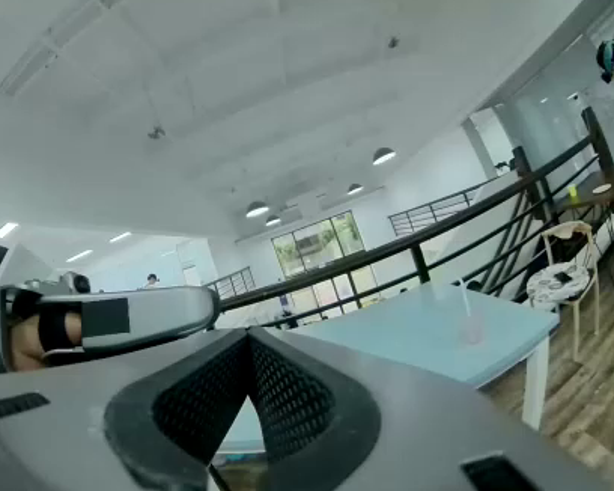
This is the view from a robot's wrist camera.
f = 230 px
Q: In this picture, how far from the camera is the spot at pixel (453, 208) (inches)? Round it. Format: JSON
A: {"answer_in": 207}
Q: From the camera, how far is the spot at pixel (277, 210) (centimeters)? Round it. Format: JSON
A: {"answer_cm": 737}
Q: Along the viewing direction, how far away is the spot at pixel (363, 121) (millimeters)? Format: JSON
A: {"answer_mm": 5225}
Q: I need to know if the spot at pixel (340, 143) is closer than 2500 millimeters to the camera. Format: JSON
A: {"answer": false}
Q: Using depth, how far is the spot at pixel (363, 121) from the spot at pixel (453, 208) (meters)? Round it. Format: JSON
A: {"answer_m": 3.02}
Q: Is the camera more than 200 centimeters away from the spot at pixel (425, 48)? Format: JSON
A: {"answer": true}
